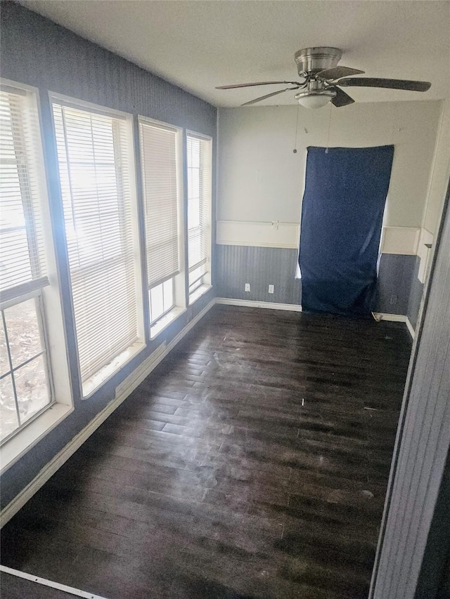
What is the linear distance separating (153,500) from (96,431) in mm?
825

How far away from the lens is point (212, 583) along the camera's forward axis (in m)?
1.81

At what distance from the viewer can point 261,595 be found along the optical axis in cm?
177

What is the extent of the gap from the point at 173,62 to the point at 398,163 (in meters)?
3.04

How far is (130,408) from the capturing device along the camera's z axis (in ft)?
10.3

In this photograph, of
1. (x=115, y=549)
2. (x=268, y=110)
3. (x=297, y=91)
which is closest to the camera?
(x=115, y=549)

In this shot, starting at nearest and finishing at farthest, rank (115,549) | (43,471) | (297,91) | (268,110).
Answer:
(115,549) → (43,471) → (297,91) → (268,110)

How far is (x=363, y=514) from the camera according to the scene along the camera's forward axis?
2.19 metres

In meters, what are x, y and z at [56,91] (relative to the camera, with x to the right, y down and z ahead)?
(-0.96, -1.18, 2.17)

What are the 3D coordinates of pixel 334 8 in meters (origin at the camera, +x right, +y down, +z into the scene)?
(0.54, -1.42, 1.86)

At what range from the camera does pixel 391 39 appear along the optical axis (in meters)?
2.28

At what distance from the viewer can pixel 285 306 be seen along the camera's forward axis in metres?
5.47

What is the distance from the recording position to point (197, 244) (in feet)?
16.0

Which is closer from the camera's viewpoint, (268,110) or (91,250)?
(91,250)

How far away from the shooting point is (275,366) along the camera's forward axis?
12.7 ft

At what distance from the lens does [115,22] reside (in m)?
2.09

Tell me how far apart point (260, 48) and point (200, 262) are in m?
2.93

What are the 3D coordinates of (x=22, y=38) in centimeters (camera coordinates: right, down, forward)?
(-102, -132, 192)

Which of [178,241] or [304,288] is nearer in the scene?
[178,241]

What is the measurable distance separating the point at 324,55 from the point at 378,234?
9.19ft

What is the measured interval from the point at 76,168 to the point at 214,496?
7.35ft

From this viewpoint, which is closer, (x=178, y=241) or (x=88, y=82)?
(x=88, y=82)

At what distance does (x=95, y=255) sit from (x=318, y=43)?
6.60 feet
